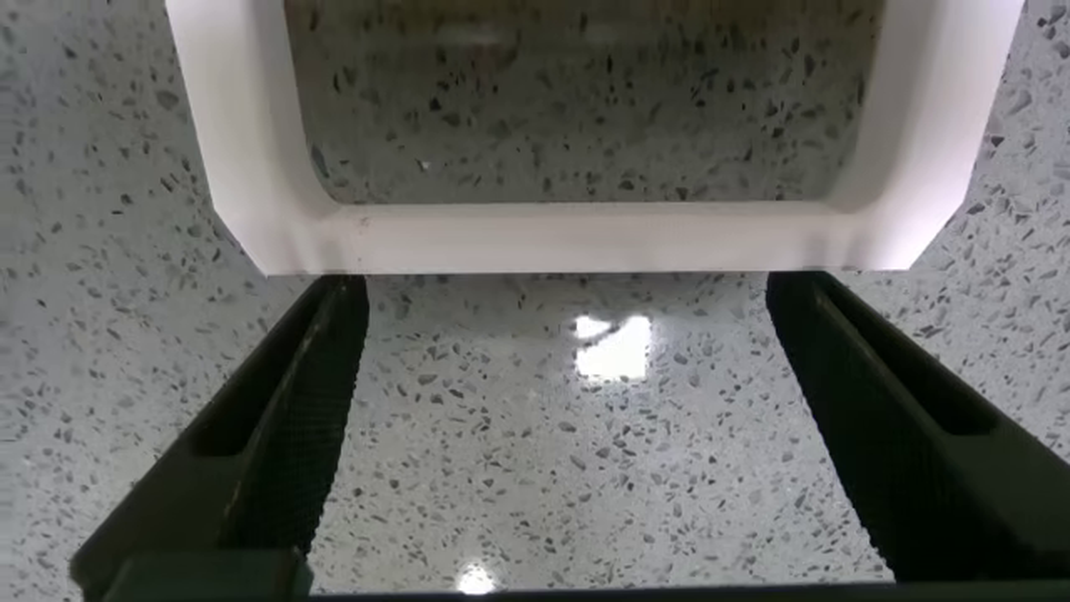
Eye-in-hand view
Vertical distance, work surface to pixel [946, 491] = 8 cm
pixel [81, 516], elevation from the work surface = 0 cm
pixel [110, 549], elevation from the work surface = 9 cm
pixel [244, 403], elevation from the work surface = 7 cm
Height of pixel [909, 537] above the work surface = 8 cm
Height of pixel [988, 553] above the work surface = 9 cm
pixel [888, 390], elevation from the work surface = 7 cm
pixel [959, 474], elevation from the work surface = 8 cm
